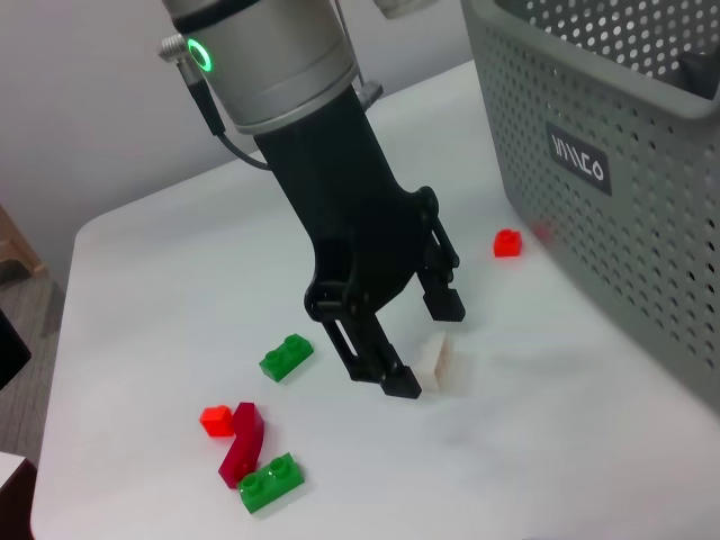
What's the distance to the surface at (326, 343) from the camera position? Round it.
43cm

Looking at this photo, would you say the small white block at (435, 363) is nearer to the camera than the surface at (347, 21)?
Yes

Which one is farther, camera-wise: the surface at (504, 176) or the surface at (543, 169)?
The surface at (504, 176)

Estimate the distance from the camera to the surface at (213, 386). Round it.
43cm

